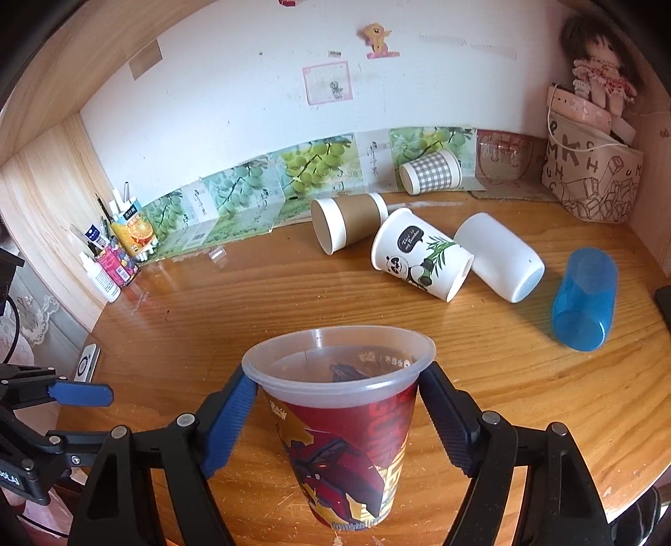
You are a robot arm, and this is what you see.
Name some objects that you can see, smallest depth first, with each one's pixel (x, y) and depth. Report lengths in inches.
1. white cup: [504, 262], 8.0 in
2. panda paper cup: [406, 247], 9.0 in
3. brown paper cup: [338, 223], 11.3 in
4. gray checkered paper cup: [440, 170], 13.4 in

